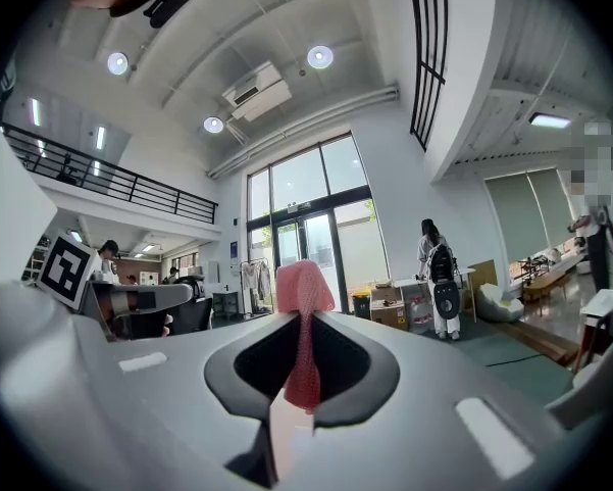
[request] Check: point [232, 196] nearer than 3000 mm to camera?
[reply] No.
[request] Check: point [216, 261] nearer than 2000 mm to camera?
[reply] No.
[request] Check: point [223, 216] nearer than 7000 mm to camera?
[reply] Yes.
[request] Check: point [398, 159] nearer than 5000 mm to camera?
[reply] Yes.
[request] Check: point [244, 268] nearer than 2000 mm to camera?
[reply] No.
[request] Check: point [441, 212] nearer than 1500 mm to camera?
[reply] No.
